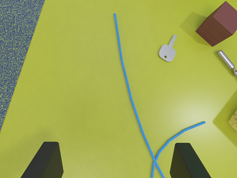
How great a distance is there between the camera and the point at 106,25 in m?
0.231

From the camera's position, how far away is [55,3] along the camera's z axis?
22.5 cm

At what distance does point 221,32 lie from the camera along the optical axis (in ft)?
0.741

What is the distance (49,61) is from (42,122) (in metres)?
0.081

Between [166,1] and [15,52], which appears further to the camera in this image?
[15,52]

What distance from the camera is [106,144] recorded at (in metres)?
0.201

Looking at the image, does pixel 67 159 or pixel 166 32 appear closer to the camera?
pixel 67 159

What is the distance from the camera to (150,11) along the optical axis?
0.814 feet

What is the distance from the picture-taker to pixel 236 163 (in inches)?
8.87

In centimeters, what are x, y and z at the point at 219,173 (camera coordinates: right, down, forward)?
(14.5, 12.1, 21.8)

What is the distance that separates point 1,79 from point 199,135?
1.191 meters

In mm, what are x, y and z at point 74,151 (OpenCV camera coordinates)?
(-57, 79, 193)

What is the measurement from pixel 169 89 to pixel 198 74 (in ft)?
0.190

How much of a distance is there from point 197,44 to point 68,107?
0.226 metres

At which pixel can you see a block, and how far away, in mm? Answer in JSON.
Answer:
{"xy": [218, 24], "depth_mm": 220}

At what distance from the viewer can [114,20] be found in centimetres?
23.5

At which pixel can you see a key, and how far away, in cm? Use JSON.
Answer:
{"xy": [168, 51], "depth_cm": 23.7}

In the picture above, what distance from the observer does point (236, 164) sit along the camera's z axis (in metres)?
0.225

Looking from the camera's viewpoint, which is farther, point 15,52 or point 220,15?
point 15,52
